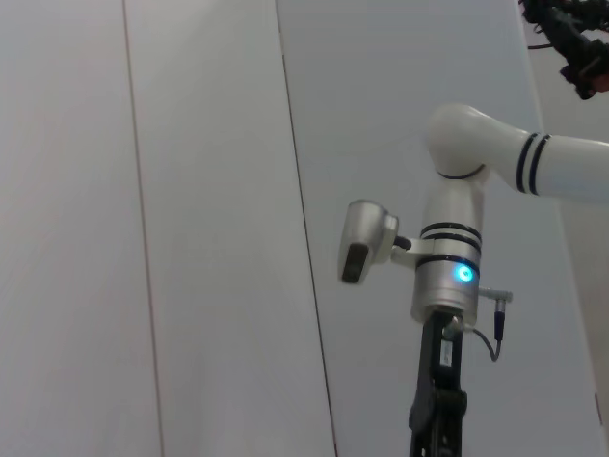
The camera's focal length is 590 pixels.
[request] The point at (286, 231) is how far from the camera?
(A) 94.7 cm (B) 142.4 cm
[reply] A
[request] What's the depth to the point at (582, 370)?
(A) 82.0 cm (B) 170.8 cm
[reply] A
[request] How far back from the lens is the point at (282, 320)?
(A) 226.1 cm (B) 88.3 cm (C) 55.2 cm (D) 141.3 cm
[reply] B
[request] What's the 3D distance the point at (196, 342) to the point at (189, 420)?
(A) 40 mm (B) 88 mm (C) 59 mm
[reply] B
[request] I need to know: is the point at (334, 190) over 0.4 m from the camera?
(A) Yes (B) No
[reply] A
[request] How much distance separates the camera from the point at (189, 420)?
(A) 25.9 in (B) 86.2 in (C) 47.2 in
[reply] A
